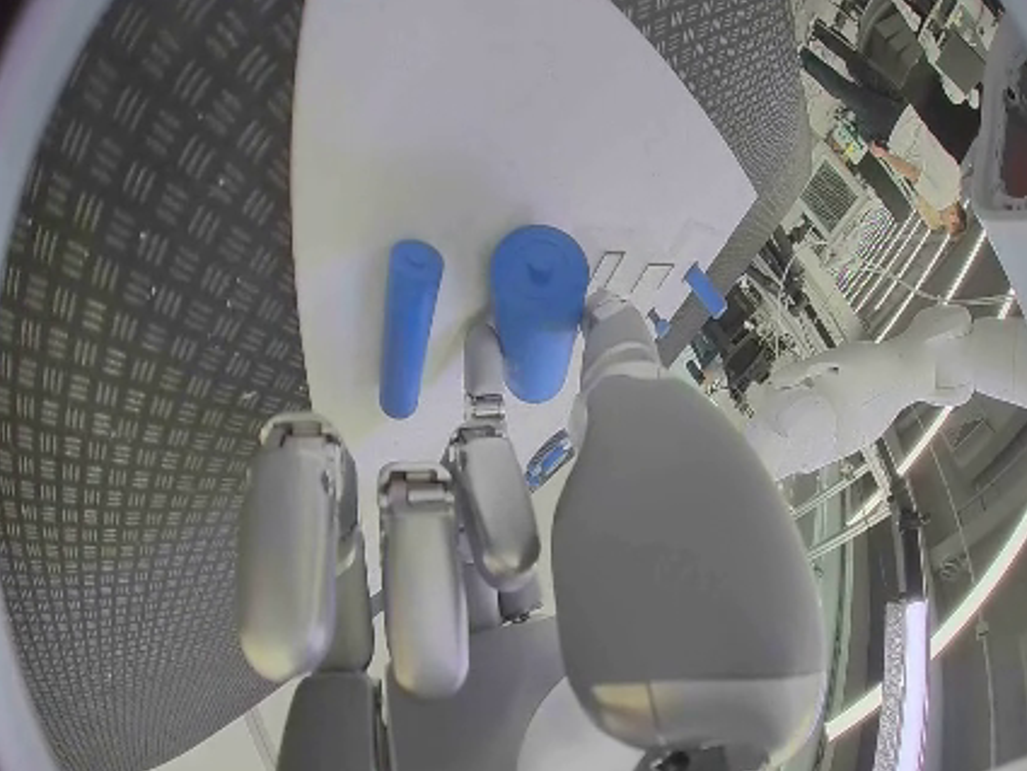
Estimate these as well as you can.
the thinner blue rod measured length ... 5 centimeters
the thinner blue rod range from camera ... 8 centimeters
